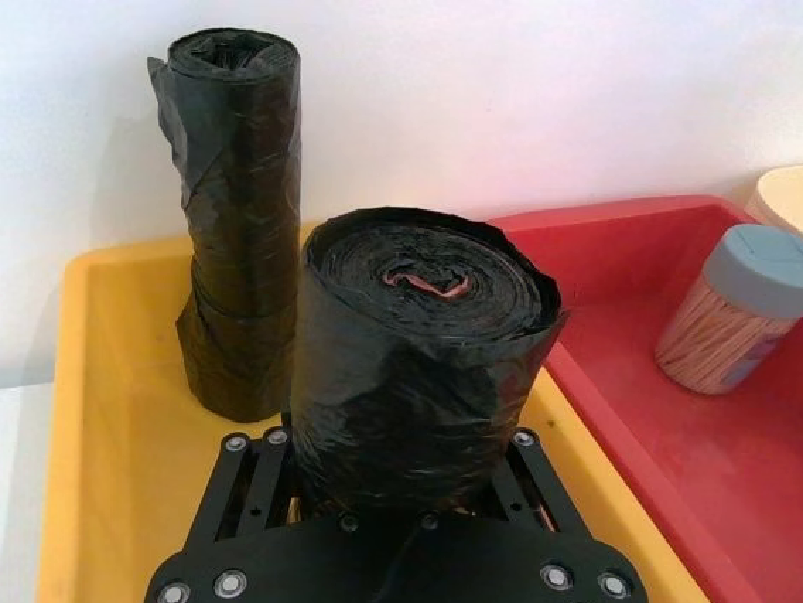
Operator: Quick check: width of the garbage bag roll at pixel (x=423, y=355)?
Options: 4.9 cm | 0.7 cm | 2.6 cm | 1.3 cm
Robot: 4.9 cm
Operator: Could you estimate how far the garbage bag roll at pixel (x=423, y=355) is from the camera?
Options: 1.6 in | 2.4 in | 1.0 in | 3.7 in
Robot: 3.7 in
